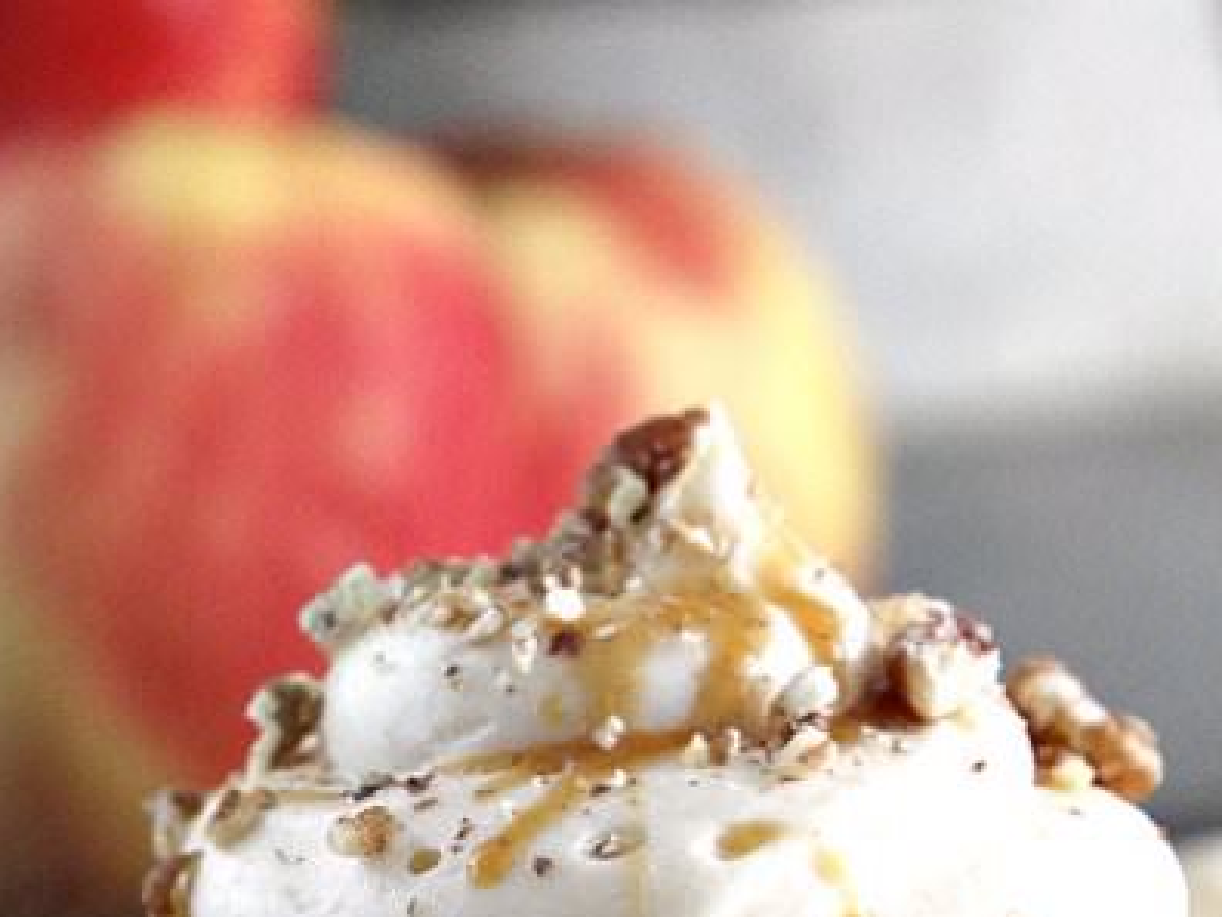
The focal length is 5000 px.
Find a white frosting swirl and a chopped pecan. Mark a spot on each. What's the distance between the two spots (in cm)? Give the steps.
White frosting swirl: at (671, 841), depth ~ 32.4 cm
Chopped pecan: at (1084, 730), depth ~ 35.3 cm
Offset across the image ~ 3.2 cm
Depth offset = 35.3 - 32.4 = 2.9 cm
Total distance = sqrt(offset across the image**2 + depth offset**2) = sqrt(3.2**2 + 2.9**2) = 4.3 cm
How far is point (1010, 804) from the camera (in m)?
0.335
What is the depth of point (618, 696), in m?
0.335
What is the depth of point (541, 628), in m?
0.339
